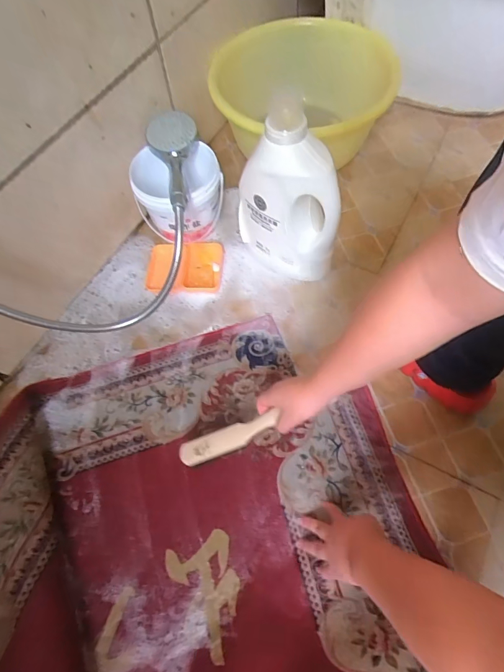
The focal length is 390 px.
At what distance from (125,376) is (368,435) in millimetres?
420

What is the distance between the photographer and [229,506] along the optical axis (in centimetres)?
58.3

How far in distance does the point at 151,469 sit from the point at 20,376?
29.6 cm

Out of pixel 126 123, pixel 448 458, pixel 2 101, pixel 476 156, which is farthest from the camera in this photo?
pixel 476 156

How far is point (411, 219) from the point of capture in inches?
31.22

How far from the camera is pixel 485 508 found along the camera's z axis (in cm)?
56.2

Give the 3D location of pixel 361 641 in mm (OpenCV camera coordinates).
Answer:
(130, 362, 462)

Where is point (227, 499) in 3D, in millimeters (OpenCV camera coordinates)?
(-37, 245, 587)

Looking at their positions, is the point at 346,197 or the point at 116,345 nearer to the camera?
the point at 116,345

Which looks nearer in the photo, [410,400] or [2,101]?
[2,101]

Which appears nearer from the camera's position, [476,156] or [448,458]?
[448,458]

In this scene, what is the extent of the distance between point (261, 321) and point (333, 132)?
0.366 m

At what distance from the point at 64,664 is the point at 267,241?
2.201 feet

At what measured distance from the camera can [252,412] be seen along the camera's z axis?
2.124 ft

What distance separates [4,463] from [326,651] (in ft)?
1.599

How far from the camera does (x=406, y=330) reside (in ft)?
1.144

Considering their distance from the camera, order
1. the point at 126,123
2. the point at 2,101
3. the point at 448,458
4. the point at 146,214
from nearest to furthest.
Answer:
the point at 2,101 → the point at 448,458 → the point at 126,123 → the point at 146,214

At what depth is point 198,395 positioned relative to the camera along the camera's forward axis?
2.170 ft

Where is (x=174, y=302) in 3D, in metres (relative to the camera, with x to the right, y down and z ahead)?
(-0.147, -0.063, 0.745)

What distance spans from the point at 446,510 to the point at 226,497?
1.048 ft

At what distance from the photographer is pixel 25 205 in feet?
1.922

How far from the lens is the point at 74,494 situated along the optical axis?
23.64 inches

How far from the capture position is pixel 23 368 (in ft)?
2.271
